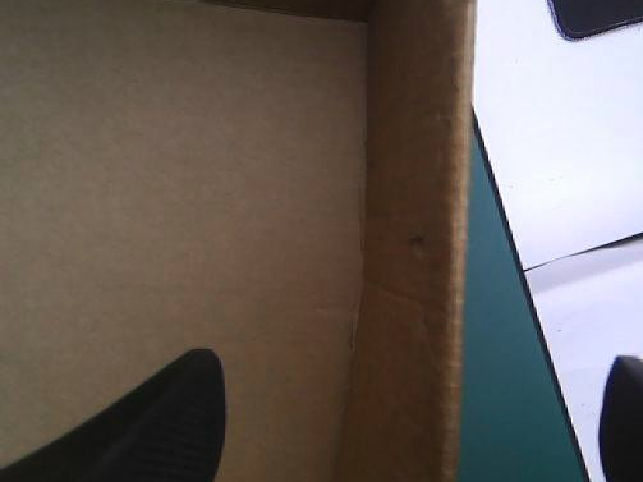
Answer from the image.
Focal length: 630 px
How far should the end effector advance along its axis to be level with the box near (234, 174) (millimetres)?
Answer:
Approx. 115mm.
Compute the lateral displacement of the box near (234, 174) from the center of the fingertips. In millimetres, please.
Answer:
Just about 63mm left.
